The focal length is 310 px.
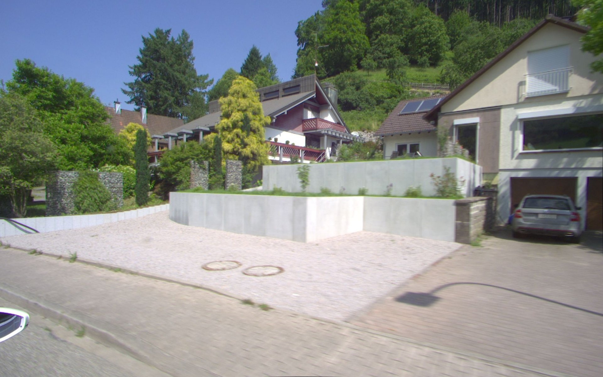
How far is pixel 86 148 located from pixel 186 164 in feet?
28.8

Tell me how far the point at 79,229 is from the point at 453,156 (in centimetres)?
1340

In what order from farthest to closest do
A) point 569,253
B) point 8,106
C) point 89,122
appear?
point 89,122 → point 8,106 → point 569,253

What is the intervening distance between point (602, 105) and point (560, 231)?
23.2 ft

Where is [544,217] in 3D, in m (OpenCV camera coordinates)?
(7.33, 0.68, 9.31)

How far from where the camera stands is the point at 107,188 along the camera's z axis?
43.1 ft

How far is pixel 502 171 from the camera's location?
14377 mm

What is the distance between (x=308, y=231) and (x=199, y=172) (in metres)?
9.53

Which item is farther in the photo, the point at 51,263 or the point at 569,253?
the point at 569,253

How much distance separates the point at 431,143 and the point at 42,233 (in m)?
20.5

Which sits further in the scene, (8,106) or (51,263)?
(8,106)

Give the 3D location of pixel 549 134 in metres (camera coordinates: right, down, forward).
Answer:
(15.85, -3.65, 19.75)

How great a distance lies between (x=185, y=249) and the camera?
24.3ft

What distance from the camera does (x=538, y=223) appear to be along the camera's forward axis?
30.7 feet

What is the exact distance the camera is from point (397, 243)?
342 inches

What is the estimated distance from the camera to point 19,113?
11.0m

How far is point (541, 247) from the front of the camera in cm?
875

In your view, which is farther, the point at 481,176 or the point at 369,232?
the point at 481,176

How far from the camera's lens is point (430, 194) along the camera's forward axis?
11149mm

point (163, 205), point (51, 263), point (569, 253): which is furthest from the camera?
point (163, 205)

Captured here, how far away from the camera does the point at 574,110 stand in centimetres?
1269

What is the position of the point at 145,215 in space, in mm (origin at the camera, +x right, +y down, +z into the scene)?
(-6695, 856, 13174)

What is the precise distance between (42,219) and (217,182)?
6067 millimetres
